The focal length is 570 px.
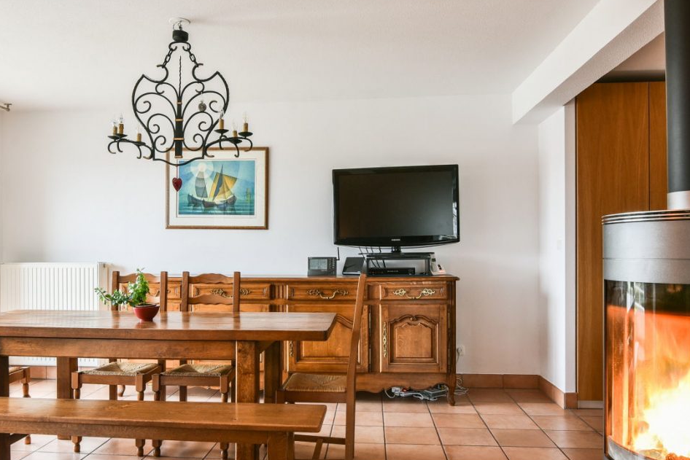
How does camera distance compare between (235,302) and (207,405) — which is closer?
(207,405)

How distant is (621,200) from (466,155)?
1.21 m

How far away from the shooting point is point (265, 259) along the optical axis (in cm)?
479

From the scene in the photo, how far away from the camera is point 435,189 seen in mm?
4544

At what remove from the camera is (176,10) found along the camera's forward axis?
114 inches

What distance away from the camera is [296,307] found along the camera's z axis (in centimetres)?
428

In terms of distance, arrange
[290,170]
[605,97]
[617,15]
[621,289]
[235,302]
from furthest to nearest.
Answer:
1. [290,170]
2. [605,97]
3. [235,302]
4. [617,15]
5. [621,289]

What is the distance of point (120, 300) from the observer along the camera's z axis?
2.80 metres

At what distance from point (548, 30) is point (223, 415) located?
2693 mm

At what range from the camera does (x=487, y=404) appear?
165 inches

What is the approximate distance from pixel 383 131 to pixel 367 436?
2475 millimetres

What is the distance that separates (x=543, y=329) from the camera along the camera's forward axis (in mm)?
4549

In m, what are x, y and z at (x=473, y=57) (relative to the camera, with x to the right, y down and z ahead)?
(0.82, -1.11, 3.77)

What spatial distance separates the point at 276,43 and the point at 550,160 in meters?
2.28

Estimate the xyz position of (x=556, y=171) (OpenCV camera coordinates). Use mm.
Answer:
(1538, -420, 4248)

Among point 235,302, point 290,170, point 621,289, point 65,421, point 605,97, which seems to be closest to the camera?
point 621,289

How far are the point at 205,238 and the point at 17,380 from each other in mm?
2044

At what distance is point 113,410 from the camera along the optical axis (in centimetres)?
230

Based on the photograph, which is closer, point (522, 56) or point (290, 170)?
point (522, 56)

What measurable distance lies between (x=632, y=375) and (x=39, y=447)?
307 cm

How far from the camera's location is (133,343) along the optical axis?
8.20 ft

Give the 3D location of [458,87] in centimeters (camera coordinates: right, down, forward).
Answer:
(87, -110, 448)

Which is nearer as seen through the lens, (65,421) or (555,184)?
(65,421)
